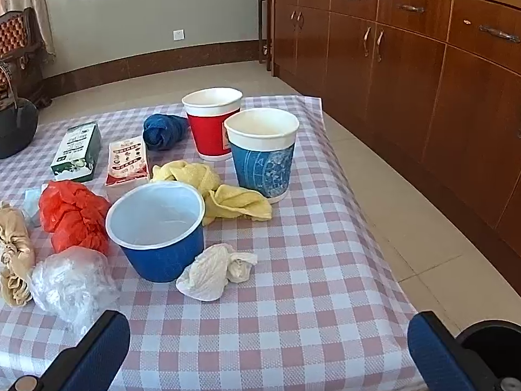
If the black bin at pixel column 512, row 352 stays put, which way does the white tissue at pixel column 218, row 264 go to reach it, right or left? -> right
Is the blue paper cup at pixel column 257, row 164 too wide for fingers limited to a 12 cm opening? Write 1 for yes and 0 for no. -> 0
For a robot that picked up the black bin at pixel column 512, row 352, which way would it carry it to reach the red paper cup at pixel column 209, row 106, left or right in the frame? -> left
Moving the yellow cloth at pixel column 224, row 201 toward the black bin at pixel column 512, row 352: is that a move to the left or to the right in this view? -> right
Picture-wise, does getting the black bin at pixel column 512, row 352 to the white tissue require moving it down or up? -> up
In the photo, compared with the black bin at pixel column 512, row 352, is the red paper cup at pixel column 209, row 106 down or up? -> up
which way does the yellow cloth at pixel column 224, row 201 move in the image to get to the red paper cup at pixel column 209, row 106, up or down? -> up
